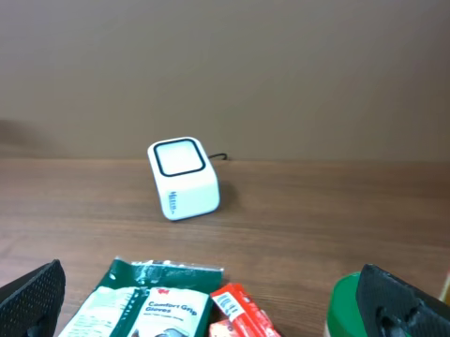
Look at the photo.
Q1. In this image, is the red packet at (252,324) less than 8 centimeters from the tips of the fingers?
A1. no

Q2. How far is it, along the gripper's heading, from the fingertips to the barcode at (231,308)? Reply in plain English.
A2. The barcode at (231,308): 12.1 centimeters.

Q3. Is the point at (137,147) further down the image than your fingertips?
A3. No.

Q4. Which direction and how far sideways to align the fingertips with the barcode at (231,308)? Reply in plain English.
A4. Close to 1.7 centimeters to the right.

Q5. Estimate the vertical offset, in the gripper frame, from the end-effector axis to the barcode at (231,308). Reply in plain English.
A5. Roughly 15.4 centimeters down.

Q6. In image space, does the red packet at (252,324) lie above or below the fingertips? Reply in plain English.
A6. The red packet at (252,324) appears below the fingertips in the frame.

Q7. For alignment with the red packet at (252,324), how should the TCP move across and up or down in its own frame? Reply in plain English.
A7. The gripper should go 3.4 centimeters to the right and 15.2 centimeters down.

